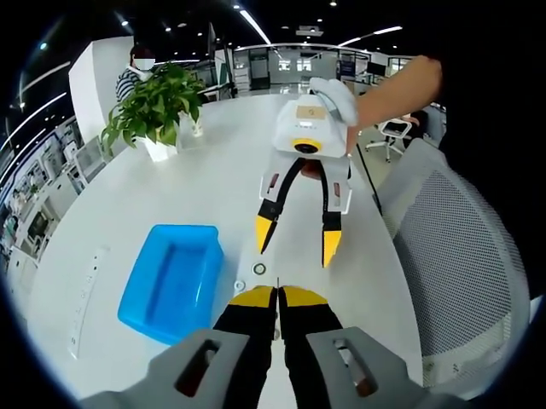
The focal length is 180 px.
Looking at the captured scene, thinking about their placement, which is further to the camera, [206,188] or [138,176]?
[138,176]

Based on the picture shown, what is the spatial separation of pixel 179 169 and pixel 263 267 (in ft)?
1.327

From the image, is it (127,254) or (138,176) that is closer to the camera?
(127,254)

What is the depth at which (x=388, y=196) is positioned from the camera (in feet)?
1.011

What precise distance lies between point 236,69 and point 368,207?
6.268 m

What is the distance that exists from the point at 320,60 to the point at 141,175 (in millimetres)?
6034

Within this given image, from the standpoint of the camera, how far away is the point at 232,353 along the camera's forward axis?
0.142ft

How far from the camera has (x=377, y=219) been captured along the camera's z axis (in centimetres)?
29.3

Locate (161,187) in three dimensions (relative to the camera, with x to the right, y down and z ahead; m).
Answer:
(-0.313, -0.049, 0.418)

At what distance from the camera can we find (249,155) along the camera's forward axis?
49.6 centimetres

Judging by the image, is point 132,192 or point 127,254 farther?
point 132,192

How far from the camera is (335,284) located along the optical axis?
0.709 ft

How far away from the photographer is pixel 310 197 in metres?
0.349

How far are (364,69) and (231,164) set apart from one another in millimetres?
5837

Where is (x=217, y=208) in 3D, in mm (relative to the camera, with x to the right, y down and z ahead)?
(-115, 7, 341)

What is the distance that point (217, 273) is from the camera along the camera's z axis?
0.227 meters

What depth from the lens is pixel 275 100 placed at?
1.157 meters
